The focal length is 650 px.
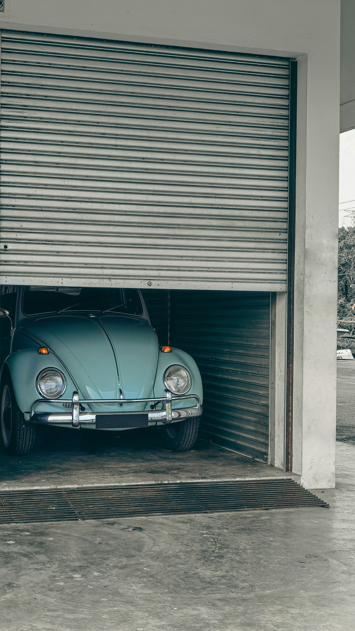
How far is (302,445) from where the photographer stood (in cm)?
546

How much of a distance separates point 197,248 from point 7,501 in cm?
248

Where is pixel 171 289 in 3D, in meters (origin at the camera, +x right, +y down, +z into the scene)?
(-0.08, -0.33, 8.37)

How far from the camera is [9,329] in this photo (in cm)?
688

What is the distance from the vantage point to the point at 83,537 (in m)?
4.03

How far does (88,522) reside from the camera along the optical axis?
14.2 feet

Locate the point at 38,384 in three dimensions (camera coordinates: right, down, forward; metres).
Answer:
(-1.17, 0.58, 5.47)

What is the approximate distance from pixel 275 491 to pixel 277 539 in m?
1.01

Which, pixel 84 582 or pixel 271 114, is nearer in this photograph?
pixel 84 582

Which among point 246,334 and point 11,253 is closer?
point 11,253

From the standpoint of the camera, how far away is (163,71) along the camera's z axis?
5.36m

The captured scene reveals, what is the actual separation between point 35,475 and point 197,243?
91.2 inches

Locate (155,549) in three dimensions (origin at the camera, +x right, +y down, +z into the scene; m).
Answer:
(-0.13, 1.40, 3.88)

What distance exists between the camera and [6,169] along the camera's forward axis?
498cm

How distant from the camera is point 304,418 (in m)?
5.47

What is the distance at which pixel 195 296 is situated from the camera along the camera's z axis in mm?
7841

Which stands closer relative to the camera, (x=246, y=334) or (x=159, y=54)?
(x=159, y=54)

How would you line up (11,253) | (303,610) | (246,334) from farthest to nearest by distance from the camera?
(246,334) → (11,253) → (303,610)

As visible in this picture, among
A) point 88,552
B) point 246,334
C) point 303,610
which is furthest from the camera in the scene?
point 246,334

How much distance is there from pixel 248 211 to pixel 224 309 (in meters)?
1.58

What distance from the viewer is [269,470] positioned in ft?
18.5

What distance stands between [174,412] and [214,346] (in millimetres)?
1601

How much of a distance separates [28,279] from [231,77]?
2.46 metres
